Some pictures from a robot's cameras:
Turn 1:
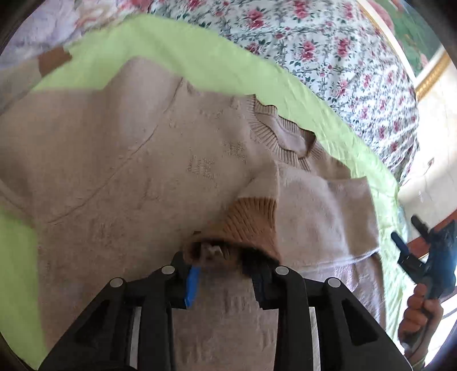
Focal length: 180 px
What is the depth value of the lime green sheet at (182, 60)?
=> 0.220 m
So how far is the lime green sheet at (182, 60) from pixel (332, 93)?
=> 0.414 m
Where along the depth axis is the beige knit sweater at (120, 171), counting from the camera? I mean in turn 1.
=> 0.108 m
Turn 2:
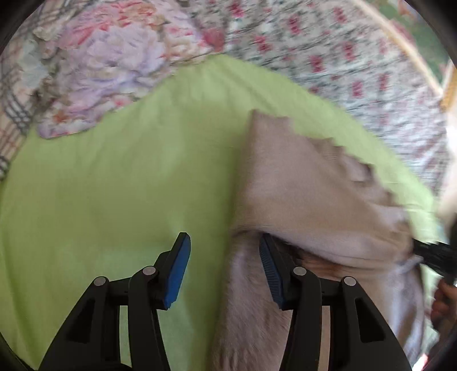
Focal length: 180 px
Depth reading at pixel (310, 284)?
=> 0.065 m
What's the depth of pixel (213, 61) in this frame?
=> 0.349 m
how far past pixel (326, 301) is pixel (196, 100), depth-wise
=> 0.209 m
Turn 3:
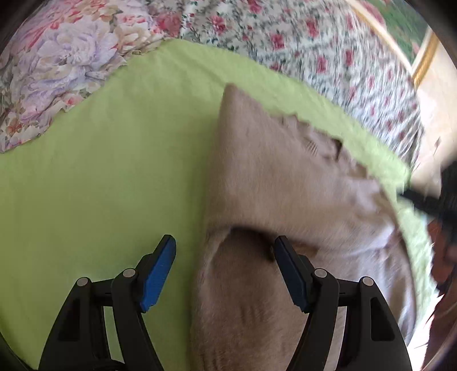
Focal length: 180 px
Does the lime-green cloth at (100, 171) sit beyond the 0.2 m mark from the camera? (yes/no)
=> no
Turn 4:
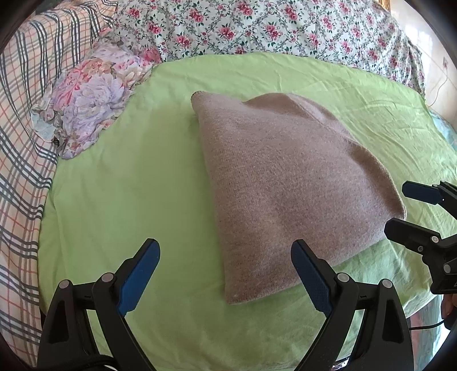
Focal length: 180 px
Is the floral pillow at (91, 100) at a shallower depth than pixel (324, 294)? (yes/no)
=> no
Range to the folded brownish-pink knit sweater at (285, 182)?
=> 0.168 m
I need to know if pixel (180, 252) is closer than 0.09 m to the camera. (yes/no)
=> no
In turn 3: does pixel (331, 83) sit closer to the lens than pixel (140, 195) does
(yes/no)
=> no
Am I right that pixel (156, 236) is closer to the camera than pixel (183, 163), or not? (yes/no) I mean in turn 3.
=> yes
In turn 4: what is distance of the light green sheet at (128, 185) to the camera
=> 0.250 m
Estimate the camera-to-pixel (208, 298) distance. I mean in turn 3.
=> 0.105 m
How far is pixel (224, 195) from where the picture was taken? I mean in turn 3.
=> 0.130 m
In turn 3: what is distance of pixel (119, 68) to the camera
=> 0.228 m
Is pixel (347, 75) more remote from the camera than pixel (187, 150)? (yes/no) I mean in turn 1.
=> yes
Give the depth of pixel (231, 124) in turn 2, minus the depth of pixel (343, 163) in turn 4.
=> 0.074 m
